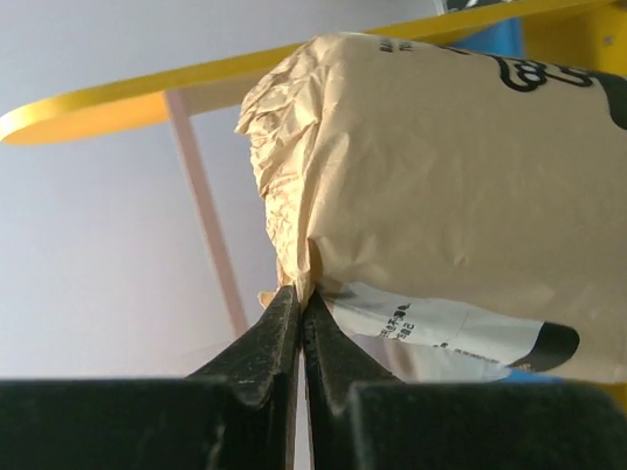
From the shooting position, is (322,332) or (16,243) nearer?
(322,332)

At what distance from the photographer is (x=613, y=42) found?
41.6 centimetres

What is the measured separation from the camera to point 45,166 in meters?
0.599

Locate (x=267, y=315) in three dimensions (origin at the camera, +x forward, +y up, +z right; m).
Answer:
(0.113, -0.020, -0.011)

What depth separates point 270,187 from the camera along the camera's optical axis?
13.6 cm

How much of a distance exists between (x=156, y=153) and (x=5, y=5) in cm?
25.6

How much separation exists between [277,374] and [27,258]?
64.7 cm

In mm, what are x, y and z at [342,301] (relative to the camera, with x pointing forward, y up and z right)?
(134, -19, 8)

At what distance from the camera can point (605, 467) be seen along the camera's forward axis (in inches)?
1.19

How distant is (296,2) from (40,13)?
33.8 centimetres

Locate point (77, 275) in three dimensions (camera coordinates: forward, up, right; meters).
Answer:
(0.618, -0.055, -0.322)

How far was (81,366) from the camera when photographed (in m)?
0.626

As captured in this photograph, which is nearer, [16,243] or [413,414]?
[413,414]

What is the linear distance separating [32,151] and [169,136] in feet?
0.579

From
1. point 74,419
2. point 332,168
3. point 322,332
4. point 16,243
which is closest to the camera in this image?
point 74,419

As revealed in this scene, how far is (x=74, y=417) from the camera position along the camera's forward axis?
0.032m

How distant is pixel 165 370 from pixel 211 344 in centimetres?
7.4

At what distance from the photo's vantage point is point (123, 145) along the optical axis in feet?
2.028

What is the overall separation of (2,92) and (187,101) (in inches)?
16.38

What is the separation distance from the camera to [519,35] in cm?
35.6

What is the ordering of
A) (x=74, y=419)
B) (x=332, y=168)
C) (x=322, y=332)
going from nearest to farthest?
1. (x=74, y=419)
2. (x=322, y=332)
3. (x=332, y=168)

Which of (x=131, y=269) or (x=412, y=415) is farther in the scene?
(x=131, y=269)

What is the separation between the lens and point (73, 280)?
24.30 inches
